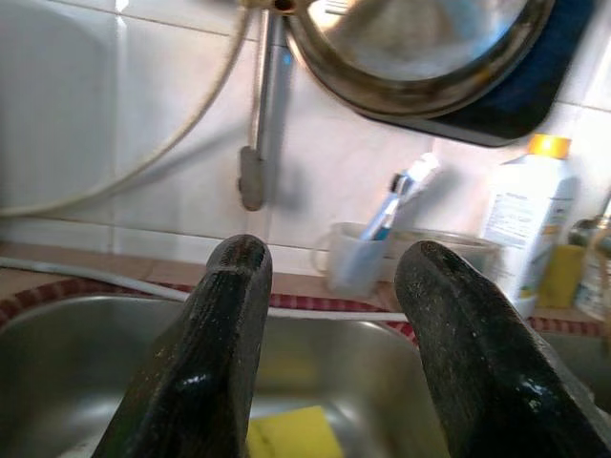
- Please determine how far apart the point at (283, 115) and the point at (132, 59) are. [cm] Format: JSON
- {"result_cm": 17.6}
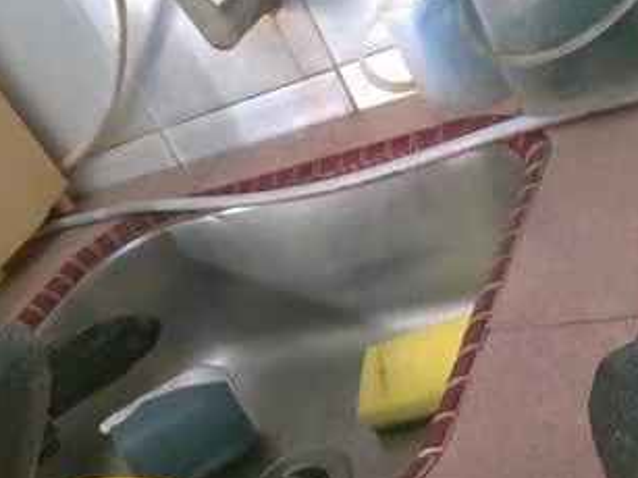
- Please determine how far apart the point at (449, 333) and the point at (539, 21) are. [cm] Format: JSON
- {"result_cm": 23.1}
